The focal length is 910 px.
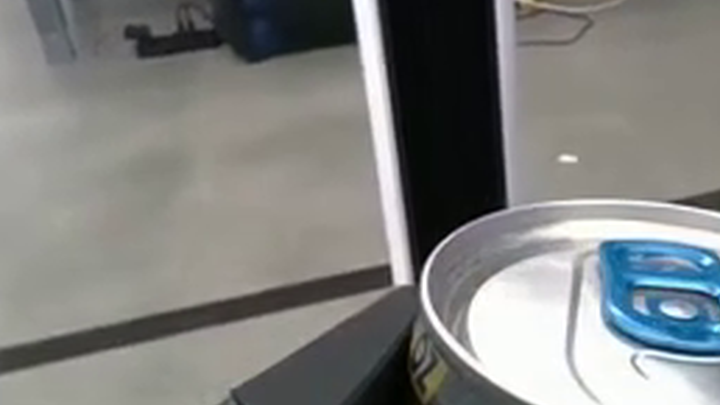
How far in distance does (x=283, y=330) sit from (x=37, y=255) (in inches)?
23.66

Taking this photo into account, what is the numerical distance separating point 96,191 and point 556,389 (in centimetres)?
208.8

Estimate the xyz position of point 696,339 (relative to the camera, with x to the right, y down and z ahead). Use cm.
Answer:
(3.2, 1.3, 8.3)

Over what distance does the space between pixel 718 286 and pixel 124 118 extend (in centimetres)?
233.6

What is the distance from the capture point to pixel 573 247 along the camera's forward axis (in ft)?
0.33

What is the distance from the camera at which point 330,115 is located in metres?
2.19

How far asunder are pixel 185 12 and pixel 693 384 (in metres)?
2.76

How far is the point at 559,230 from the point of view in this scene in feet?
0.33

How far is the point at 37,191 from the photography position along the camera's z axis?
2130 millimetres

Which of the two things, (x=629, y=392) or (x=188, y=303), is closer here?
(x=629, y=392)

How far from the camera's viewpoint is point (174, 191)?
2038 millimetres

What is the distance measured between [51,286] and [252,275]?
0.39m

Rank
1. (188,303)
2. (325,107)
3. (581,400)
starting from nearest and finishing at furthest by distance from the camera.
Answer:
1. (581,400)
2. (188,303)
3. (325,107)

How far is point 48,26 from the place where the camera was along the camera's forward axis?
9.120 feet

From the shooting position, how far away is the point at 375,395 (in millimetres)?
85

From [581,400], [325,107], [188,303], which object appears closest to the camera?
[581,400]

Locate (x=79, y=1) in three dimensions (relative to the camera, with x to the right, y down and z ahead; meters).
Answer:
(-0.838, -0.620, 2.974)

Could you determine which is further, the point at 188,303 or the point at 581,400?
the point at 188,303

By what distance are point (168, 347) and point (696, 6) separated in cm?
158.0

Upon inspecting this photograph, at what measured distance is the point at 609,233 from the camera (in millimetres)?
101

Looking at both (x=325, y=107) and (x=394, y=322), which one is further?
(x=325, y=107)

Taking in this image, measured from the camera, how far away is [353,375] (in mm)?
84

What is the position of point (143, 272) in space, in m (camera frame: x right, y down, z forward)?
(-0.395, 0.131, 1.830)
